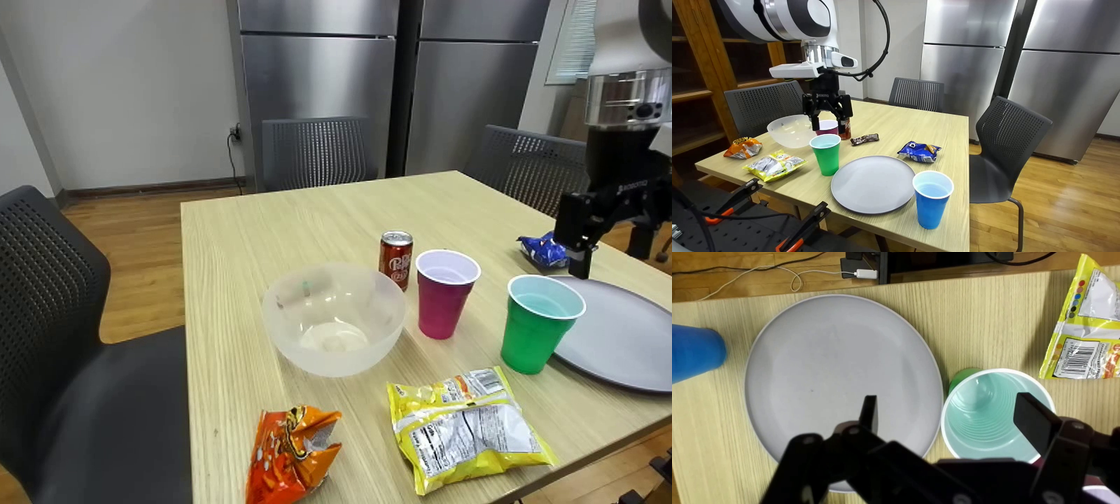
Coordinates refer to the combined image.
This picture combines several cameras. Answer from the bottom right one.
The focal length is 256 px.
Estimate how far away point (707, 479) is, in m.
0.395
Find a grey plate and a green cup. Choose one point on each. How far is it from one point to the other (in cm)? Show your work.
Grey plate: at (840, 357), depth ≈ 33.4 cm
Green cup: at (983, 410), depth ≈ 32.3 cm
Difference in the image plane ≈ 19.5 cm
Depth difference = 33.4 − 32.3 = 1.1 cm
Straight-line distance = √(difference in the image plane² + depth difference²) = √(19.5² + 1.1²) = 19.5 cm
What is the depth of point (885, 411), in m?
0.340
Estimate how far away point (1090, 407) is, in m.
0.315
